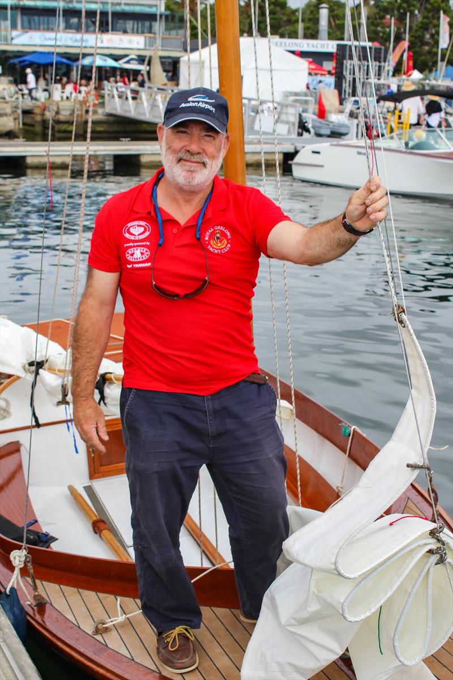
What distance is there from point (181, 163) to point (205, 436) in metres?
0.95

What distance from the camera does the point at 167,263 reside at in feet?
8.38

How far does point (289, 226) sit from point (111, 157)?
25236 mm

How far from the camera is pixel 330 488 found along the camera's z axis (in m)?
4.03

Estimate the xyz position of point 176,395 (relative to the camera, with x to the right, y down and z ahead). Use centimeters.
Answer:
(-18, 20, 260)

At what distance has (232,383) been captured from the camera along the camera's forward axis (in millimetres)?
2635

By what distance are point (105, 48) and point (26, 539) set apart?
154 feet

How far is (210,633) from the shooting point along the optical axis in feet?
9.95

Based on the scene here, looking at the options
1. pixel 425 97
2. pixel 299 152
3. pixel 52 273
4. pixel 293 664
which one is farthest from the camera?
pixel 425 97

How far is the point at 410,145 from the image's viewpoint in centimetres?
1942

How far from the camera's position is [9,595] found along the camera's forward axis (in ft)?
10.3

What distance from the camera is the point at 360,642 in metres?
2.42

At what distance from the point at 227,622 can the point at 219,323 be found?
4.39ft

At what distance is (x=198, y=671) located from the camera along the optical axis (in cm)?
284

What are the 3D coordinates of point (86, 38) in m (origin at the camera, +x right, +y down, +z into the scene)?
(-8.68, -18.71, 46.06)

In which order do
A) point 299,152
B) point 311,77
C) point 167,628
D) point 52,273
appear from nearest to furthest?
1. point 167,628
2. point 52,273
3. point 299,152
4. point 311,77

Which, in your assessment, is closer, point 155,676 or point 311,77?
point 155,676

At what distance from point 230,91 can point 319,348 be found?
559 centimetres

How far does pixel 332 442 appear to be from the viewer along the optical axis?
13.7 ft

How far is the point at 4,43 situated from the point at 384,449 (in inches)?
1893

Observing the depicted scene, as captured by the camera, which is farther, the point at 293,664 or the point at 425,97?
the point at 425,97

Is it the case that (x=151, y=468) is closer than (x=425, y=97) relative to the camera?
Yes

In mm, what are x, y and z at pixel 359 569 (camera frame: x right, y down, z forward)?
(379, 652, 2104)
